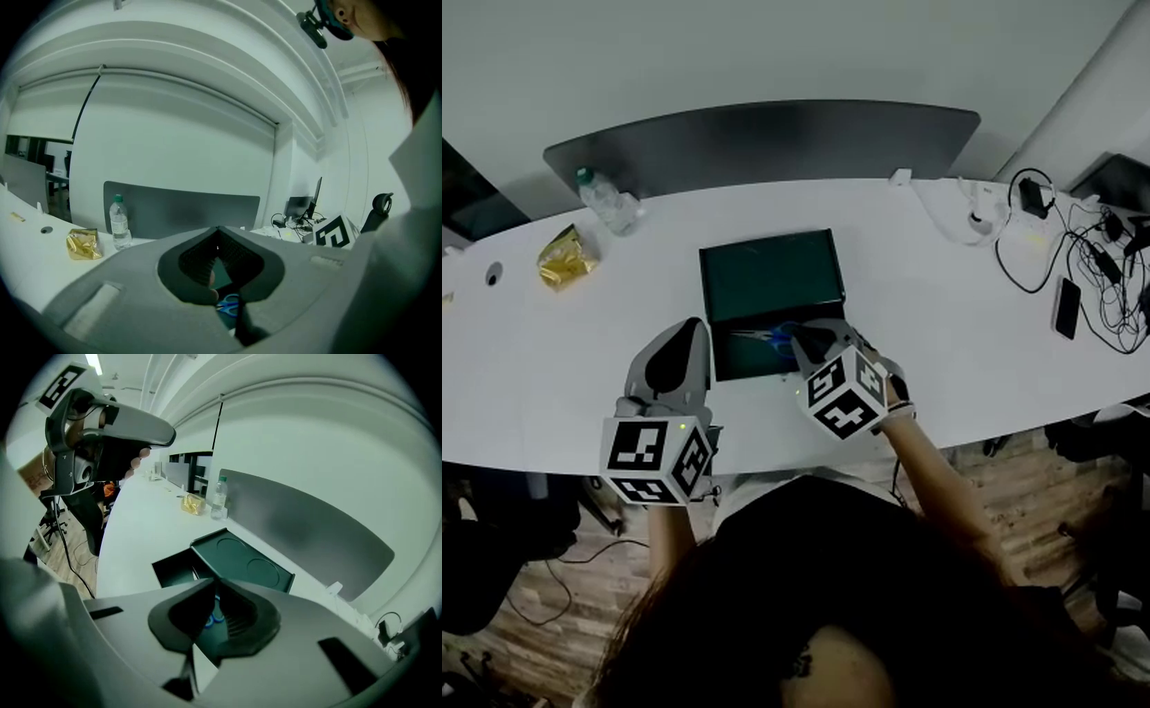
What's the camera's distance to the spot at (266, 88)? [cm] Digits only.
76.4
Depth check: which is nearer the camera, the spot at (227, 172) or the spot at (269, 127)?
spot at (227, 172)
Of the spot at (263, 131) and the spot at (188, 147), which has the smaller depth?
spot at (188, 147)
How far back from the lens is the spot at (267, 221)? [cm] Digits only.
103.3
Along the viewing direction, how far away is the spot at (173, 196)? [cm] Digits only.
42.1
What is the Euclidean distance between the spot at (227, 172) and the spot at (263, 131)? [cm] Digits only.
62.2
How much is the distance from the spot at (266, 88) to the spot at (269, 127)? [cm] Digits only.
42.4
